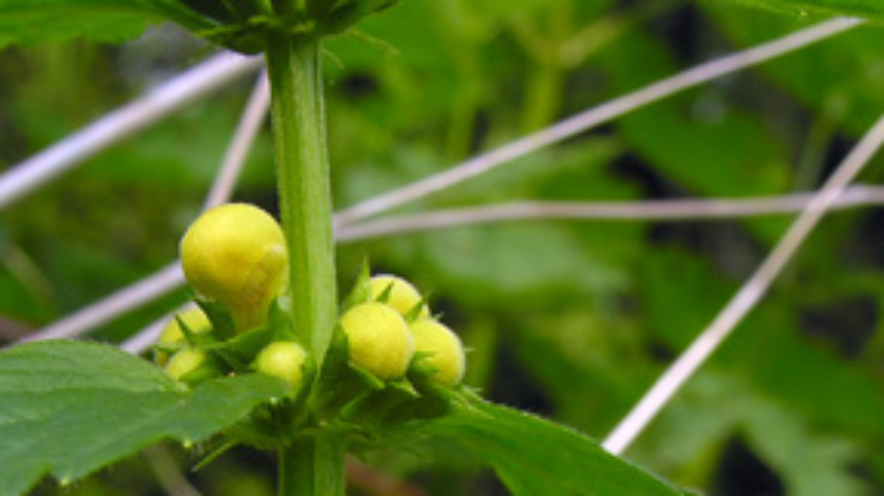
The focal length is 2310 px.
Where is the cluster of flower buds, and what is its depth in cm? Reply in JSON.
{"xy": [266, 343], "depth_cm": 17.6}
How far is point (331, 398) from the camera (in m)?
0.177
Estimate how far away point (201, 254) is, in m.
0.176
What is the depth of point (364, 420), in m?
0.180
